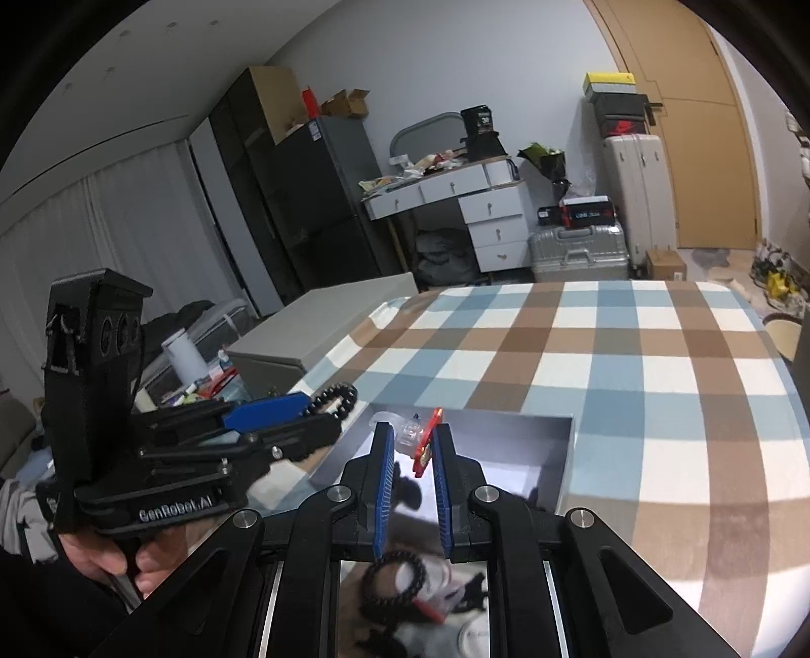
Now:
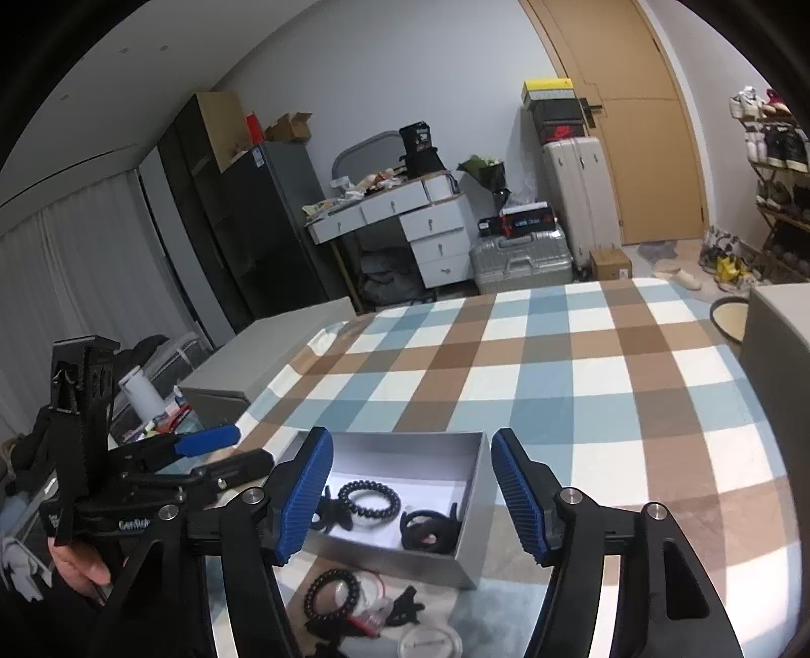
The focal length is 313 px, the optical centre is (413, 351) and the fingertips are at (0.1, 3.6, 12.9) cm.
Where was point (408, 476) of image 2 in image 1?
[483, 456]
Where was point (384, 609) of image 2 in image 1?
[454, 595]
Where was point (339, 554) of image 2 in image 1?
[404, 535]
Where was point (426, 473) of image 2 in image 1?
[501, 455]
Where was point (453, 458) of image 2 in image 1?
[529, 441]
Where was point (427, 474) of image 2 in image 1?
[502, 456]
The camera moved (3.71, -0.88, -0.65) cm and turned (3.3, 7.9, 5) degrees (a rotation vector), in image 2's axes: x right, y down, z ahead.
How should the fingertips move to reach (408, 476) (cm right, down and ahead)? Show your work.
In image 1: (483, 456)
Lens distortion: too large to triangulate
Depth by eye ≈ 26.4 cm
Right of the camera ≈ -0.5 cm
Down from the camera ≈ 11.1 cm
From the fingertips = (right, down, depth) - fingertips = (-0.5, 11.1, 26.4) - (0.1, 3.6, 12.9) = (-0.6, 7.5, 13.5) cm
Between the fingers? no
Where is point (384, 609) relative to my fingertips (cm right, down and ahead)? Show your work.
In image 1: (454, 595)
Lens distortion: too large to triangulate
Depth by eye ≈ 15.9 cm
Right of the camera ≈ -2.0 cm
Down from the camera ≈ 17.6 cm
From the fingertips = (right, down, depth) - fingertips = (-2.0, 17.6, 15.9) - (0.1, 3.6, 12.9) = (-2.1, 14.0, 3.0) cm
Between the fingers? no
